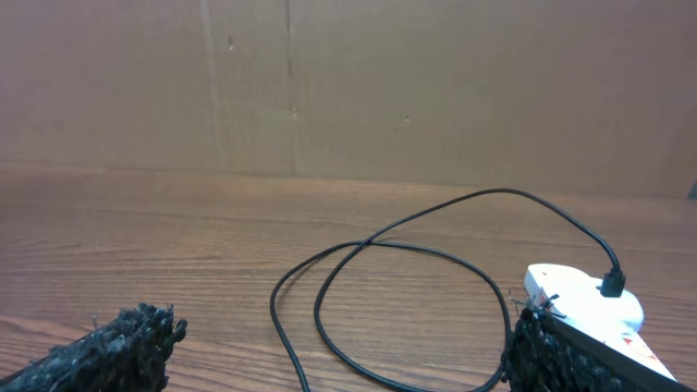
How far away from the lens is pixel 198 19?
1.854ft

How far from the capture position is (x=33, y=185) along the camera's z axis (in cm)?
60.9

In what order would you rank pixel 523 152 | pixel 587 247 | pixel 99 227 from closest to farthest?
pixel 587 247, pixel 99 227, pixel 523 152

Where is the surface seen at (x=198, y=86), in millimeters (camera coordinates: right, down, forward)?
(-254, -187, 610)

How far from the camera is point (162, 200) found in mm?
561

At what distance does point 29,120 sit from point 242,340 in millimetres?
685

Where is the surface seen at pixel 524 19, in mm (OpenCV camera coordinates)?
(260, -255, 509)

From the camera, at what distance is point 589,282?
30.3 cm

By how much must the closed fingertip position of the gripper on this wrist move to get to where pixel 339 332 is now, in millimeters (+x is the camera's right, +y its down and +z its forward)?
(-5, 93, 232)

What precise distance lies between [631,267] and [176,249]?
55.3 centimetres

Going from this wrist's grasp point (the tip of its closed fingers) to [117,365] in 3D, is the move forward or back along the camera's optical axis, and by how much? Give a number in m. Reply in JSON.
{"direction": "back", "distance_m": 0.023}

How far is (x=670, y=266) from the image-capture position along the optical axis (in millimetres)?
421

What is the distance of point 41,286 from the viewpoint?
376 mm

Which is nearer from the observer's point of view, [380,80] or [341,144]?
[380,80]

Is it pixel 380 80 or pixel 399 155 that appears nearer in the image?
pixel 380 80

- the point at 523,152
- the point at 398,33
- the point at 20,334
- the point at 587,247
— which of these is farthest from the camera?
the point at 523,152

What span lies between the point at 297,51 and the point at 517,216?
427 mm

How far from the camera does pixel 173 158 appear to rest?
67.2 cm

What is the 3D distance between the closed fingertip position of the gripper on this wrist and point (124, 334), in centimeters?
5.1

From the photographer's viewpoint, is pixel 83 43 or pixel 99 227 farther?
pixel 83 43

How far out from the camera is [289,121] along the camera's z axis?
61.5cm

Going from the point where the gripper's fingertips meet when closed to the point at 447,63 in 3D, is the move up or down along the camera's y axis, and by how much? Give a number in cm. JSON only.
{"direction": "up", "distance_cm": 23.8}

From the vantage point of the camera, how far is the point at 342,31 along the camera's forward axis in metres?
0.547

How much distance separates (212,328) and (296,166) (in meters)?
0.366

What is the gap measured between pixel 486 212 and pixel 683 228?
0.885 ft

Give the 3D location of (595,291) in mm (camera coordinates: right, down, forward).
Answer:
(208, 81, 292)

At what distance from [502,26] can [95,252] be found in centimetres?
63.4
